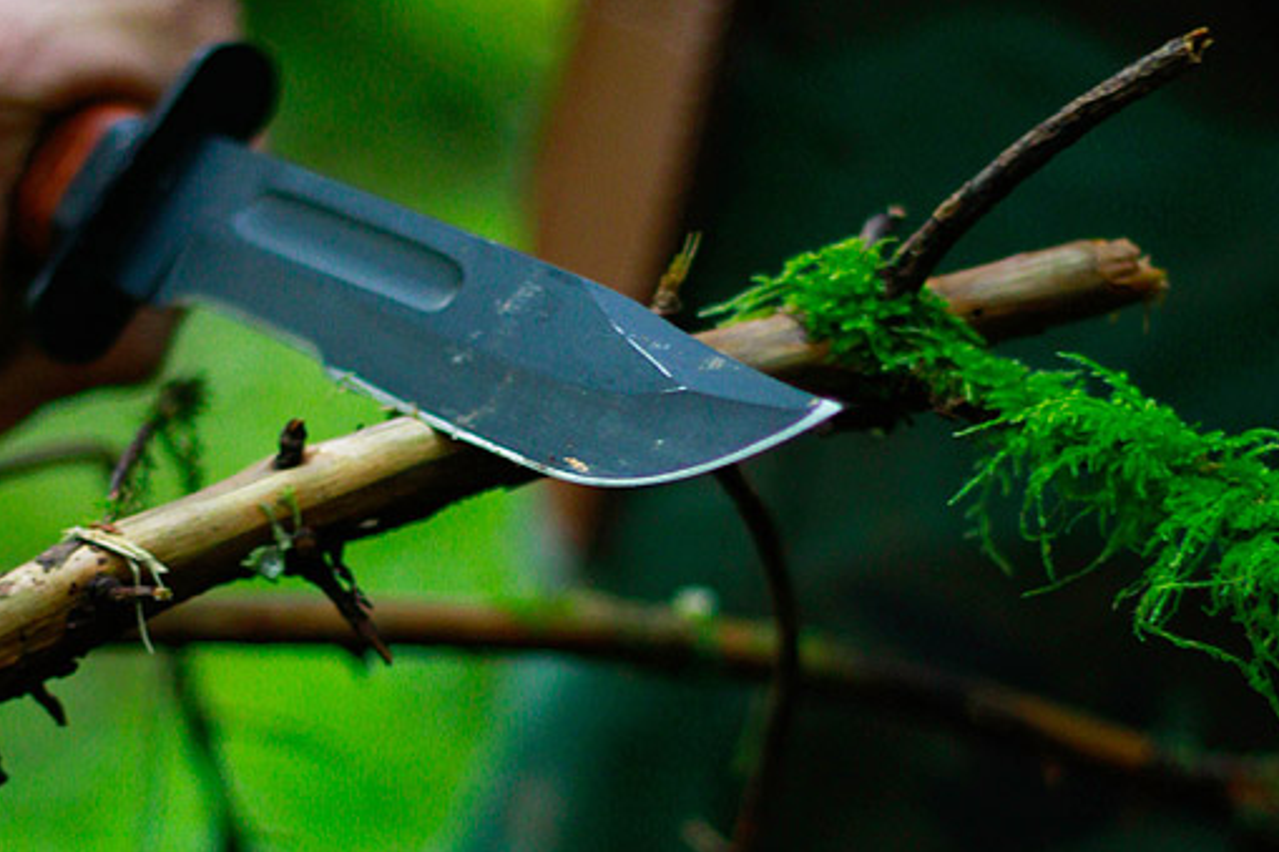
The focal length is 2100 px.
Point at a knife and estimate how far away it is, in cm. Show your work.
Location: (370, 292)
Edge pixels: (31, 164), (777, 443)
Span in pixels = sqrt((777 - 31)**2 + (443 - 164)**2) = 796 px
Physical span ~ 14.2 cm
Distance = focal length * physical span / span in pixels = 2100 * 14.2 / 796 = 37.5 cm
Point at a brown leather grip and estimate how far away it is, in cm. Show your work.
Location: (59, 169)
Edge pixels: (18, 242), (106, 99)
Span in pixels = sqrt((106 - 18)**2 + (242 - 99)**2) = 168 px
Physical span ~ 3.7 cm
Distance = focal length * physical span / span in pixels = 2100 * 3.7 / 168 = 46.2 cm
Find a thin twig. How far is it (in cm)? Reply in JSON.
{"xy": [222, 792], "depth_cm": 45.5}
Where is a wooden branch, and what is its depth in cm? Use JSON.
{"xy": [750, 654], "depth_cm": 46.2}
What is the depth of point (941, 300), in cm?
33.6
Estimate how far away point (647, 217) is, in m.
0.599
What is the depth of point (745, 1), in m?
0.578
